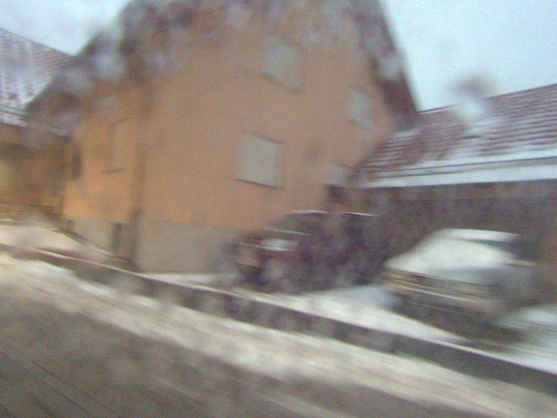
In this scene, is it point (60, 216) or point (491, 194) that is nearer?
point (491, 194)

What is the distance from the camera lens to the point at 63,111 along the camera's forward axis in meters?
12.8

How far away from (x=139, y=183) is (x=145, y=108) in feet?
5.06

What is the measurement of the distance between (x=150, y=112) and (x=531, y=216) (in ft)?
30.4

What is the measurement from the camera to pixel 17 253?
720 centimetres

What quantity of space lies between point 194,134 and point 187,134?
182 mm

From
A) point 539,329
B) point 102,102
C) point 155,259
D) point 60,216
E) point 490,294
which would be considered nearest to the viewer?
point 490,294

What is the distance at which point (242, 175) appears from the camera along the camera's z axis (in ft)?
28.7

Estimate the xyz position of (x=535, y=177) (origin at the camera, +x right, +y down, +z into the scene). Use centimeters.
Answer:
(558, -65, 755)

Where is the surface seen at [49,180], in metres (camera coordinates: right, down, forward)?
(-8.49, -1.01, 13.18)

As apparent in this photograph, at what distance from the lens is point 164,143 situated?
23.8 ft

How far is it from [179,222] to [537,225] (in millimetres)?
8462

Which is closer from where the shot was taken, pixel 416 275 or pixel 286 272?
pixel 416 275

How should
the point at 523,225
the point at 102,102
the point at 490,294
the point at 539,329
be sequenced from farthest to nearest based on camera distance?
the point at 102,102 > the point at 523,225 > the point at 539,329 > the point at 490,294

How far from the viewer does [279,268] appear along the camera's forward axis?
617 centimetres

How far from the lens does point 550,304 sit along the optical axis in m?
7.42

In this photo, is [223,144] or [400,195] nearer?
[223,144]

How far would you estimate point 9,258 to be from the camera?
20.6ft

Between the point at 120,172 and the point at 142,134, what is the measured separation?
154cm

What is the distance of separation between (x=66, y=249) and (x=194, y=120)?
4119 millimetres

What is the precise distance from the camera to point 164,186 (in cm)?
725

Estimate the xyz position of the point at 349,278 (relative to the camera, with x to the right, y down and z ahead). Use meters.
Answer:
(1.89, 1.80, 9.34)

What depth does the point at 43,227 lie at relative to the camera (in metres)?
11.6
